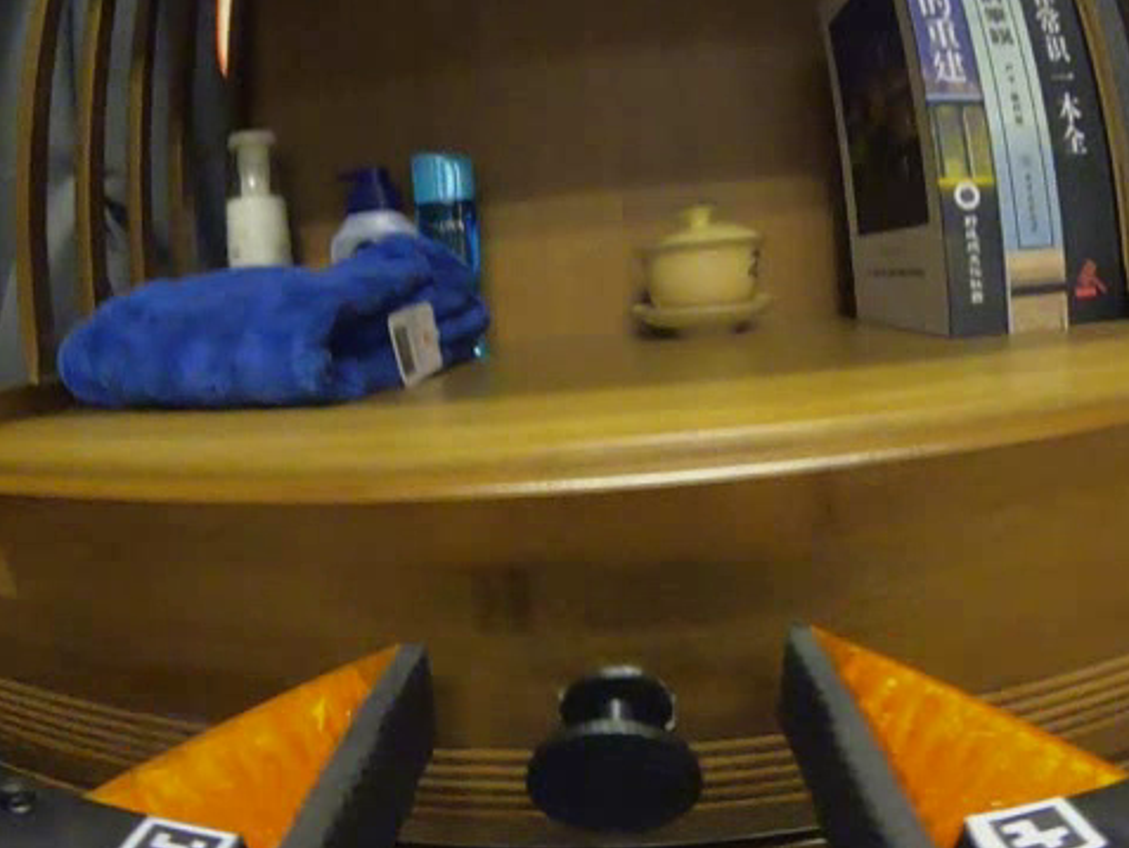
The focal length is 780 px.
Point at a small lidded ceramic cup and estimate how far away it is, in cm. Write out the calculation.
Location: (697, 268)
Edge pixels: (643, 275), (761, 264)
Size in the image = √((761 - 643)² + (275 - 264)²) = 119 px
Physical size ≈ 7.4 cm
Depth = focal length · physical size / size in the image = 780 · 7.4 / 119 = 48.5 cm
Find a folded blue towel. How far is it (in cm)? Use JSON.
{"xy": [266, 332], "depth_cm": 29.3}
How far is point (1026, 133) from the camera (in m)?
0.33
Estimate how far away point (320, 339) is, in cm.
29.3
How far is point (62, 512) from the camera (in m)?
0.20
